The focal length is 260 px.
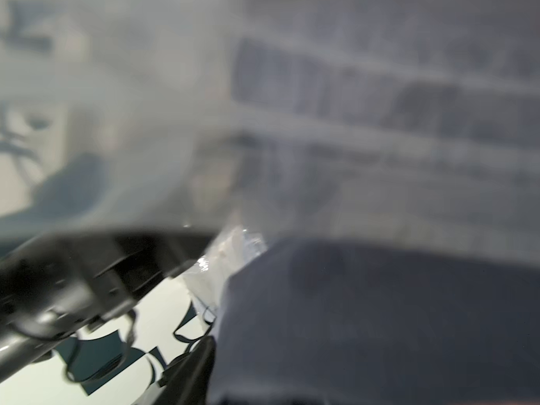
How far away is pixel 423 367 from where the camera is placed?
0.077m

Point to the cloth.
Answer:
(416, 326)

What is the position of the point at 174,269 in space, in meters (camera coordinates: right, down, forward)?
(-0.050, 0.033, 0.148)

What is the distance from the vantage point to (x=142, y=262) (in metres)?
0.143

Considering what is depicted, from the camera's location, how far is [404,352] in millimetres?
80

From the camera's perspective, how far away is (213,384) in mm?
82

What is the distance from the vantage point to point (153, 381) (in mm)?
701

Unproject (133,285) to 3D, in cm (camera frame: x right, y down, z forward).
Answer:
(-6.4, 3.7, 13.4)

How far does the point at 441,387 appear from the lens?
74 millimetres

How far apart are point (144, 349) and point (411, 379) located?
777 millimetres

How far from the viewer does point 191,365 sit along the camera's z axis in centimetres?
8.2

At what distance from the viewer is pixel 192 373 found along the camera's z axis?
3.19 inches
